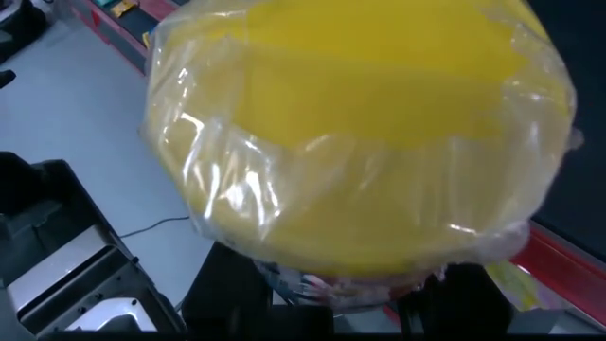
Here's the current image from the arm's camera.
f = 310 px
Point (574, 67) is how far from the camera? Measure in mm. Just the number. 290
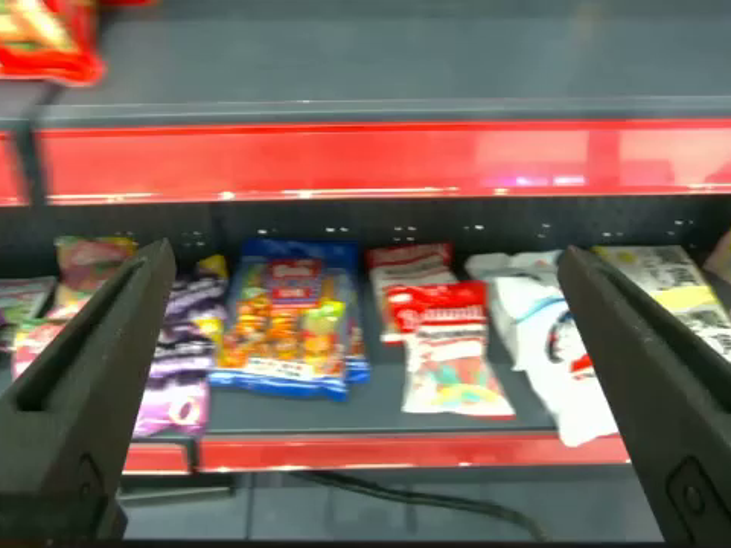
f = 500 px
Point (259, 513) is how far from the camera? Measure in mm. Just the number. 830
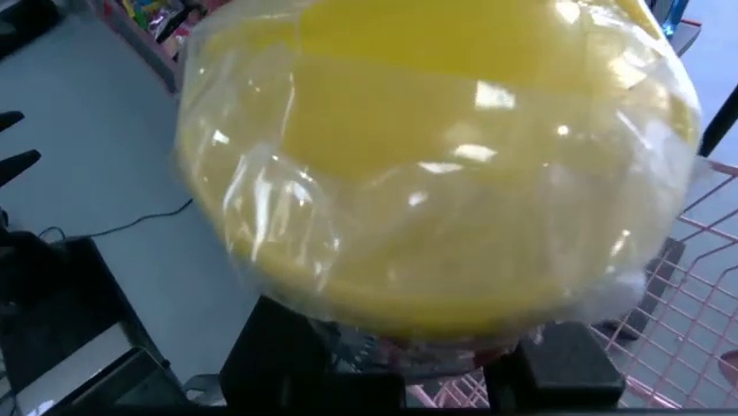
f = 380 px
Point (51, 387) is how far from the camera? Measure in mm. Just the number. 446
